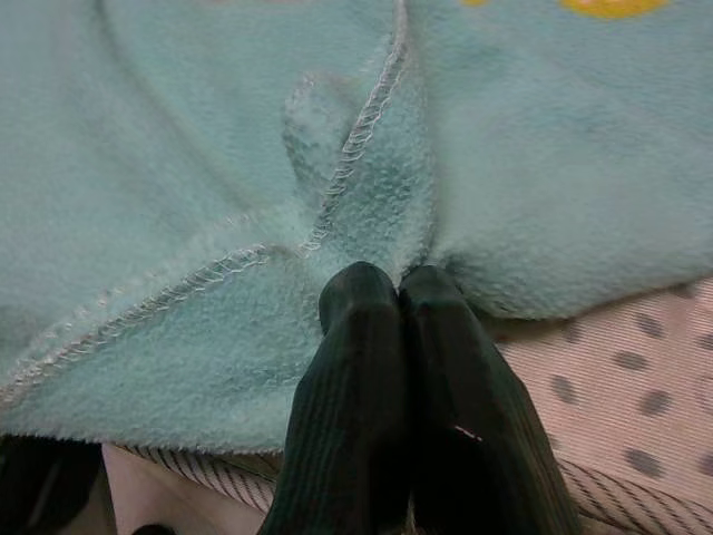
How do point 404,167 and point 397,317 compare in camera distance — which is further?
point 404,167

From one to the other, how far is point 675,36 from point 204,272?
0.136 meters

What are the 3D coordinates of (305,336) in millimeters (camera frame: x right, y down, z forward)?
(-11, 15, 92)

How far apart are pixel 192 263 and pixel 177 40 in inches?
3.12

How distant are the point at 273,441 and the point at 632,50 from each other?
13.4 centimetres

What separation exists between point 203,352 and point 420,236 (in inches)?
2.02

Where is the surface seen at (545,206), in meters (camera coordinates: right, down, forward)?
(0.042, -0.013, 0.102)

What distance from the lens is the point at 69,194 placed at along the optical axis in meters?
0.111

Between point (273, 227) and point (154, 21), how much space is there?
0.085 metres

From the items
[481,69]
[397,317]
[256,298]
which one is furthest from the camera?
[481,69]

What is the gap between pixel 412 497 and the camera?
0.212 ft

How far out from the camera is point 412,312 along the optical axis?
0.251 feet

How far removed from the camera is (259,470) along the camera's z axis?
0.097 metres

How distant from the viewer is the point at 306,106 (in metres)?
0.098

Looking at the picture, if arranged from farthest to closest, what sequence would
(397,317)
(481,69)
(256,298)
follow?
(481,69) > (256,298) > (397,317)

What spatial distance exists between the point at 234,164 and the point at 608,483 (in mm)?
109

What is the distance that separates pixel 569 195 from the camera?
0.338 feet

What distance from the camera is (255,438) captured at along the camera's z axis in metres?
0.086

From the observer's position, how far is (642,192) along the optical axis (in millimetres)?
103

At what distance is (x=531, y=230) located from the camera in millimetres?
99

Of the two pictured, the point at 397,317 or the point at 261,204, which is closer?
the point at 397,317

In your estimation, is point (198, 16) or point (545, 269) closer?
point (545, 269)

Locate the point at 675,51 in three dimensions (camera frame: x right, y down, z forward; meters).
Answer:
(0.084, -0.057, 0.119)
